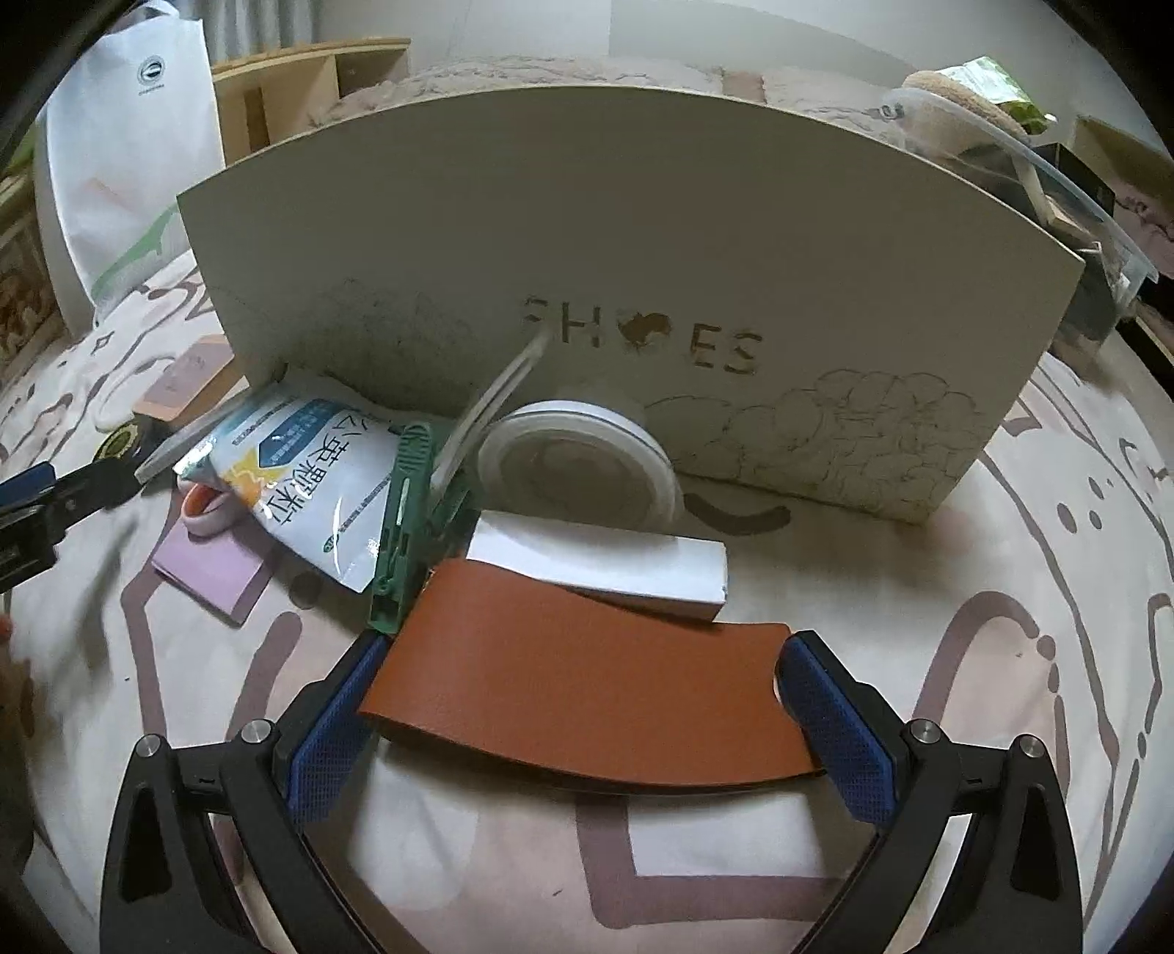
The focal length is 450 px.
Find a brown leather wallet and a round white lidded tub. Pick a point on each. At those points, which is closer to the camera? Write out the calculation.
Brown leather wallet: at (580, 698), depth ≈ 8.7 cm
Round white lidded tub: at (580, 470), depth ≈ 10.9 cm
Depths: 8.7 < 10.9
Answer: brown leather wallet
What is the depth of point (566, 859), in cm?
7.7
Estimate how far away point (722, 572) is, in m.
0.108
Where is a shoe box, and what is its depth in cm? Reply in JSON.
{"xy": [588, 257], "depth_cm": 9.9}
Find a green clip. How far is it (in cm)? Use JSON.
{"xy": [400, 529], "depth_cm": 10.3}
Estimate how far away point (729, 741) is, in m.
0.088
